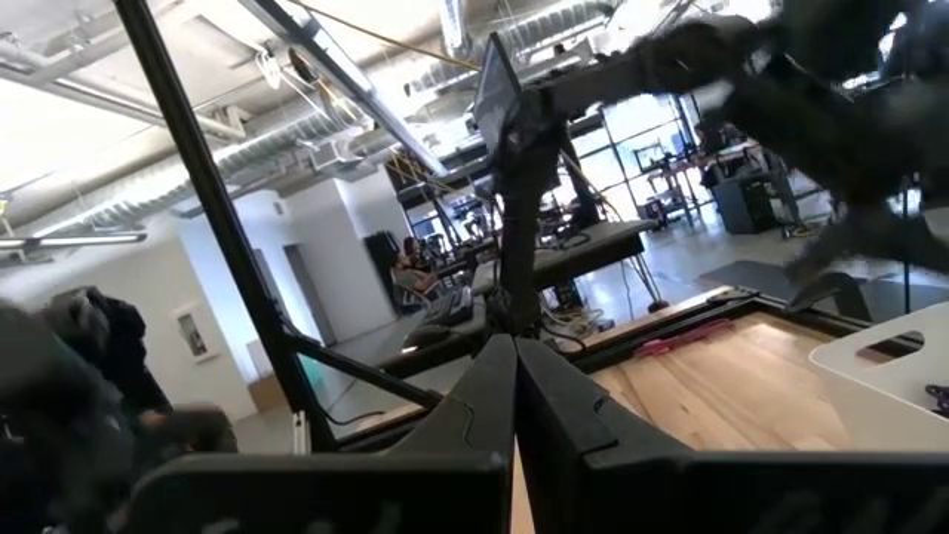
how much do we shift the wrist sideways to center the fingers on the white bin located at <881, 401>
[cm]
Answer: The TCP must translate sideways to align with the white bin located at <881, 401>, by 26.4cm to the right.
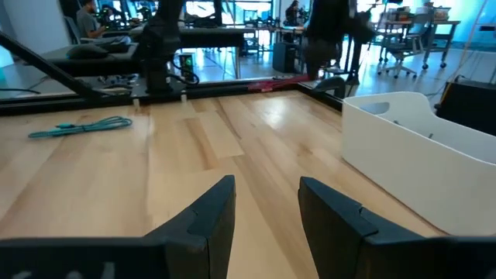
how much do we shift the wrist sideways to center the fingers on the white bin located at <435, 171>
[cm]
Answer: The TCP must translate sideways to align with the white bin located at <435, 171>, by 16.3cm to the right.
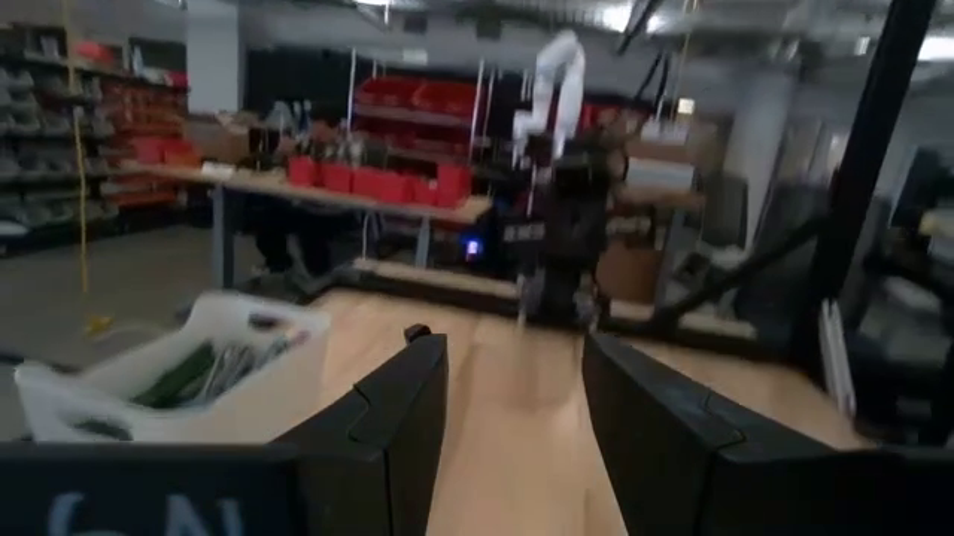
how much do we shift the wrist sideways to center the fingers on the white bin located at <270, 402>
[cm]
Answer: The TCP must translate sideways to align with the white bin located at <270, 402>, by 17.6cm to the left.
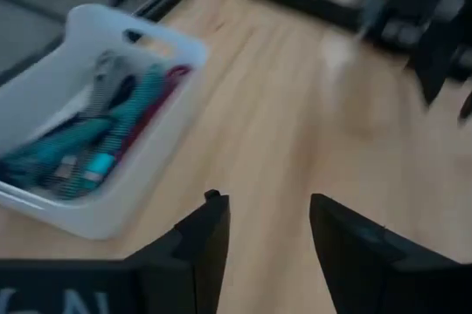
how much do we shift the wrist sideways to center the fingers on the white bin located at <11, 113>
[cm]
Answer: The TCP must translate sideways to align with the white bin located at <11, 113>, by 21.1cm to the left.
